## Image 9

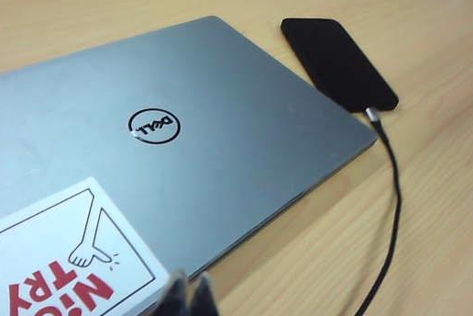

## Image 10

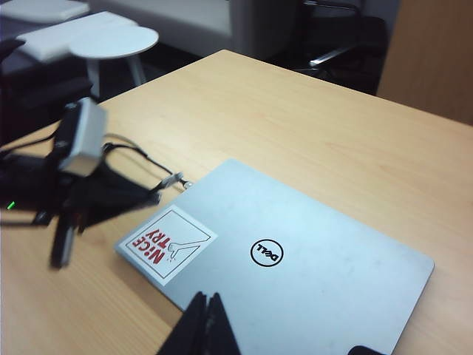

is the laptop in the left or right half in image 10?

right

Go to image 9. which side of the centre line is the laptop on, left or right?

left

